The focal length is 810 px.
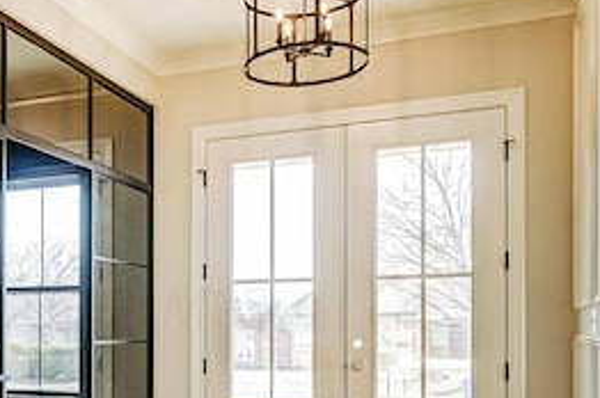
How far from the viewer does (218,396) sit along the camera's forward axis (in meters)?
5.39

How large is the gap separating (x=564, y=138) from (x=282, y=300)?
1.87 m

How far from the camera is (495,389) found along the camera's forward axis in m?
5.03

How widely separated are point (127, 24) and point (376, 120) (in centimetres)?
166

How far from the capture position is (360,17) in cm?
529

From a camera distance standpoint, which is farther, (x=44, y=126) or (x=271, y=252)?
(x=271, y=252)

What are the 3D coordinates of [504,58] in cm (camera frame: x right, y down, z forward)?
(116, -80, 530)

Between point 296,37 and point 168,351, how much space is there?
86.6 inches

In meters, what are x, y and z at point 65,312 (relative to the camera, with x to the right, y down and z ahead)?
(-1.81, 0.87, 6.07)

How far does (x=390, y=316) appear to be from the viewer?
520 cm

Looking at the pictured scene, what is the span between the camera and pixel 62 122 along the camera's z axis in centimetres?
460

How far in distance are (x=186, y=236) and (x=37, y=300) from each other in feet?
4.79

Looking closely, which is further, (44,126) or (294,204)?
(294,204)

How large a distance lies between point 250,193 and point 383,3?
4.60ft

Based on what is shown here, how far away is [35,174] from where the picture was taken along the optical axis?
569cm

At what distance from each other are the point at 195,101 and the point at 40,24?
1578mm

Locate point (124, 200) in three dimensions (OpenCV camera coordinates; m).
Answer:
(-1.15, 0.00, 5.32)

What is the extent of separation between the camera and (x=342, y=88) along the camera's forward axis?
5.47m

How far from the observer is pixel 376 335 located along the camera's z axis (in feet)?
17.1

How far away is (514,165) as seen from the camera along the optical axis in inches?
204

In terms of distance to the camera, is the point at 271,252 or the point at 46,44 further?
the point at 271,252
